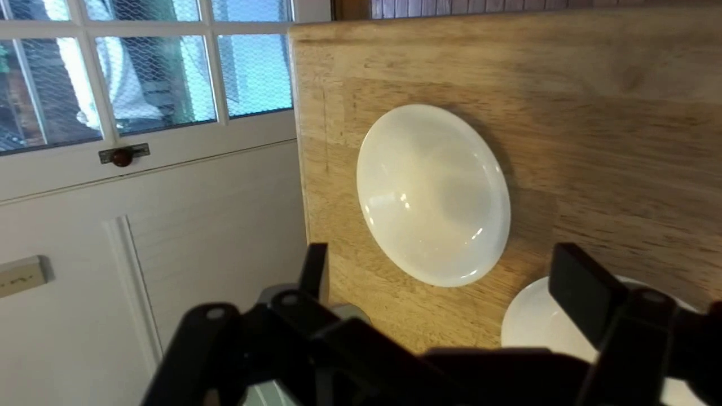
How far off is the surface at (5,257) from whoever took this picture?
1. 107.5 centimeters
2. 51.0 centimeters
1

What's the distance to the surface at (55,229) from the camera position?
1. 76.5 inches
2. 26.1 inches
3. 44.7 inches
3

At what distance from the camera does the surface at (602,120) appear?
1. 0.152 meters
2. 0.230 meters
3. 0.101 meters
2

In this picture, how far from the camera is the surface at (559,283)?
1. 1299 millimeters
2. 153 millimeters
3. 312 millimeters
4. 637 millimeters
2

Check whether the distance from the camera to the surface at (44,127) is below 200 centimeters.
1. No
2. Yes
2

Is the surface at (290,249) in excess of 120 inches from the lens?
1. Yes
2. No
2

